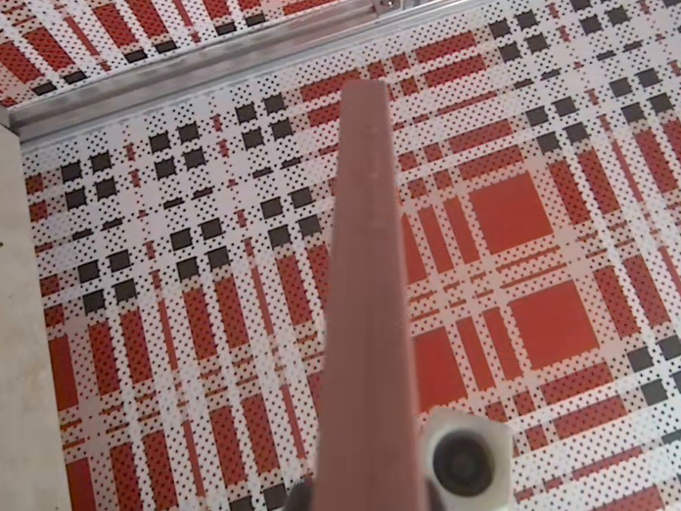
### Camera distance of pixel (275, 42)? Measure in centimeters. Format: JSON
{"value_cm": 72.2}

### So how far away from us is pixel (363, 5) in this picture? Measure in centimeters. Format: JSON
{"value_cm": 71.7}

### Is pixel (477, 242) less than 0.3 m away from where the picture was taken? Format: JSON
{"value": false}

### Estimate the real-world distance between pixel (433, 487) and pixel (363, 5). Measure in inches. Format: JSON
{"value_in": 27.3}

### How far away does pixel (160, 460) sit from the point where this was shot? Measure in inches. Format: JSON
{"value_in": 27.0}

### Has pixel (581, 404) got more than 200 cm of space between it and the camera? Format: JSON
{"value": false}

